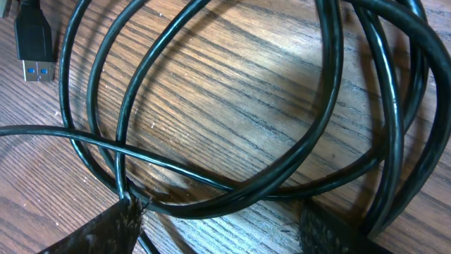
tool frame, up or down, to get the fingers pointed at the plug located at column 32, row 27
Up
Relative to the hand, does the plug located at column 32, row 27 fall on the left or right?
Left
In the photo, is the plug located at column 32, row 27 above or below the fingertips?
Above
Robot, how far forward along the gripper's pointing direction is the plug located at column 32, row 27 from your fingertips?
2.7 inches
